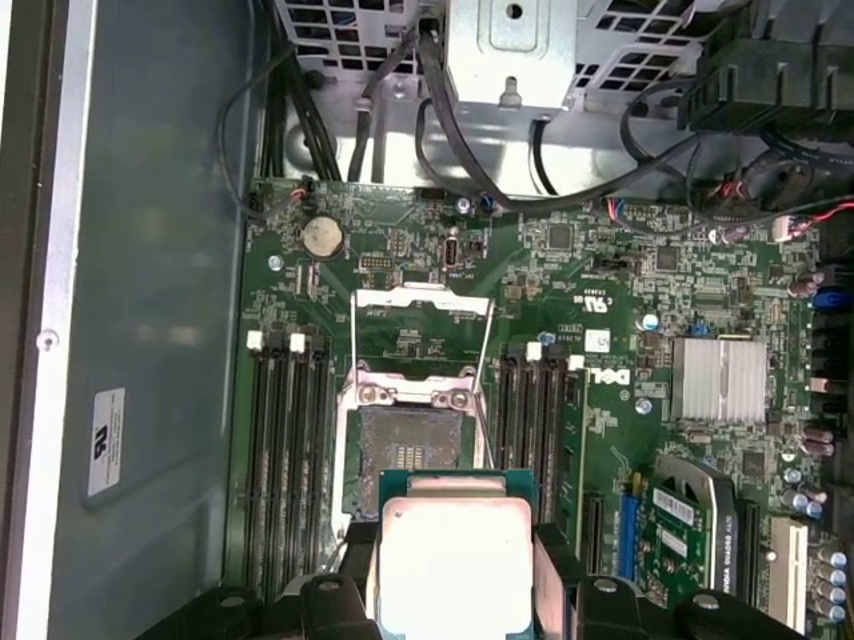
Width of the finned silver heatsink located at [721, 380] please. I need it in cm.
4.7 cm

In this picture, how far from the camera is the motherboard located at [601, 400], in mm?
276 mm

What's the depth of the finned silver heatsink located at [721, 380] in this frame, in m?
0.266 m

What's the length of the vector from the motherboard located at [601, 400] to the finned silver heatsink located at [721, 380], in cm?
6.0 cm

